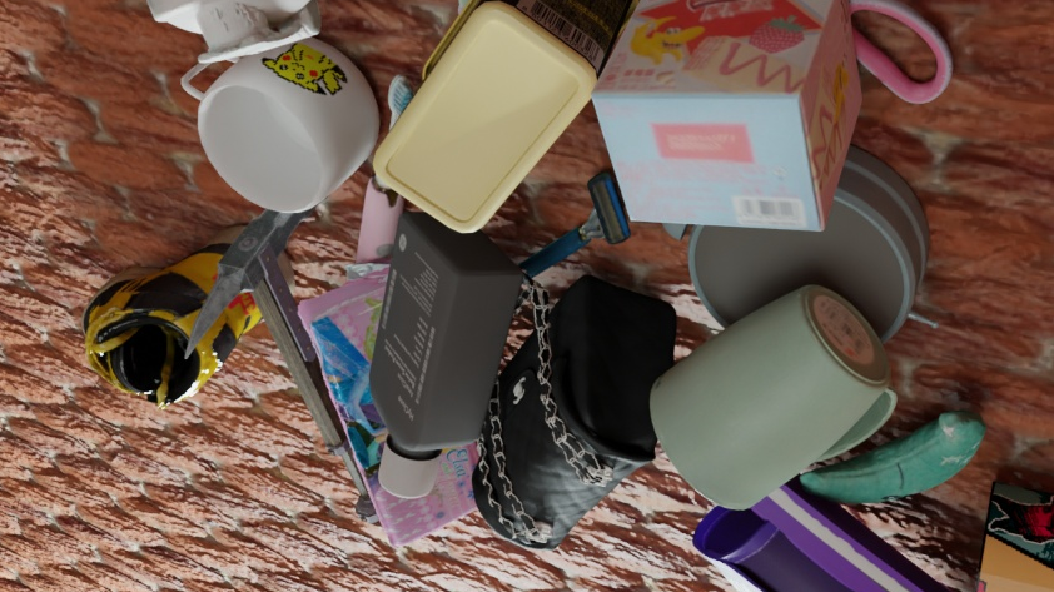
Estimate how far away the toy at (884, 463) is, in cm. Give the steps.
Edge pixels: (812, 493), (982, 419)
Real size ≈ 10.5 cm
Apparent size = sqrt((982 - 812)^2 + (493 - 419)^2) = 185 px
Focal length ≈ 1150 px
Distance from the camera = focal length * real size / apparent size = 1150 * 10.5 / 185 = 65.3 cm
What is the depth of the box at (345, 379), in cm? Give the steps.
Edge pixels: (349, 265), (448, 524)
Real size ≈ 19.5 cm
Apparent size = sqrt((448 - 349)^2 + (524 - 265)^2) = 277 px
Distance from the camera = focal length * real size / apparent size = 1150 * 19.5 / 277 = 81.0 cm
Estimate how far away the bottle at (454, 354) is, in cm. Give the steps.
Edge pixels: (464, 233), (409, 497)
Real size ≈ 16.5 cm
Apparent size = sqrt((464 - 409)^2 + (497 - 233)^2) = 270 px
Distance from the camera = focal length * real size / apparent size = 1150 * 16.5 / 270 = 70.3 cm
